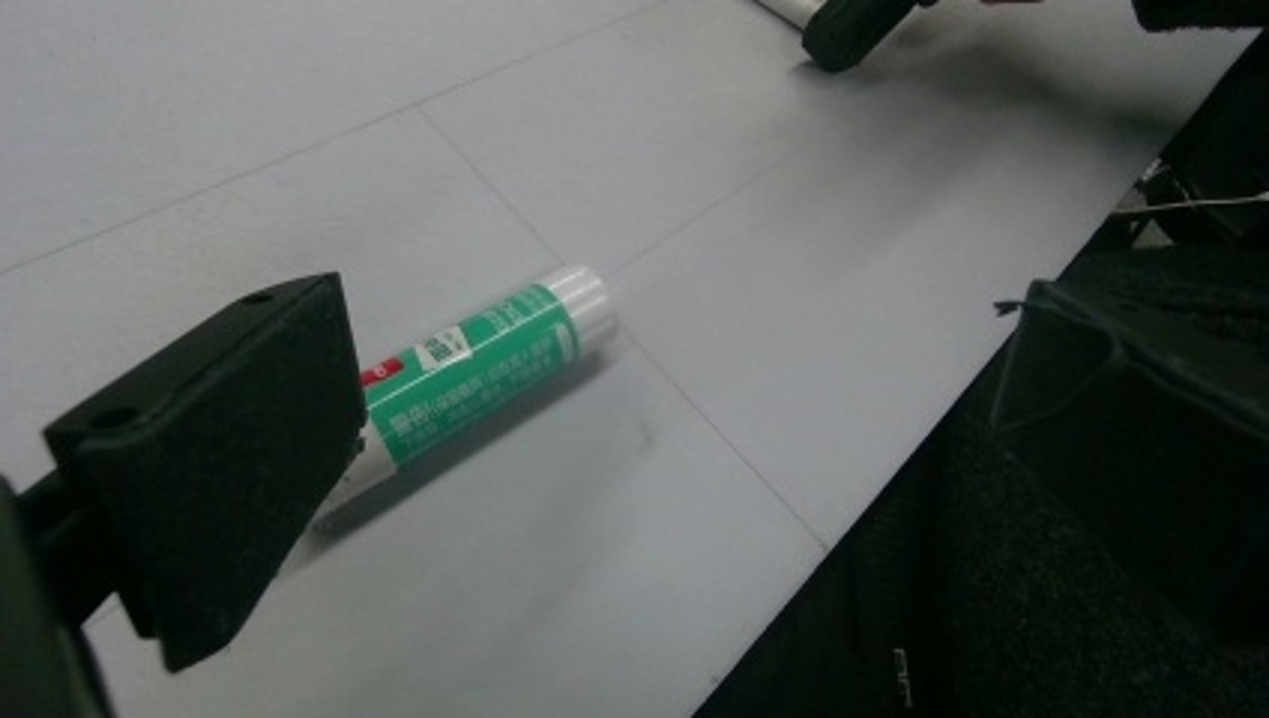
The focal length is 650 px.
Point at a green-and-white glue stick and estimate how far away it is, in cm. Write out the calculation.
Location: (441, 384)
Edge pixels: (424, 341), (473, 420)
Apparent size = sqrt((473 - 424)**2 + (420 - 341)**2) = 93 px
True size ~ 2.3 cm
Distance = focal length * true size / apparent size = 650 * 2.3 / 93 = 16.1 cm
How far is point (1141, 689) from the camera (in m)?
0.185
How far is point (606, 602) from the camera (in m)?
0.166
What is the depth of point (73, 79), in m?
0.196
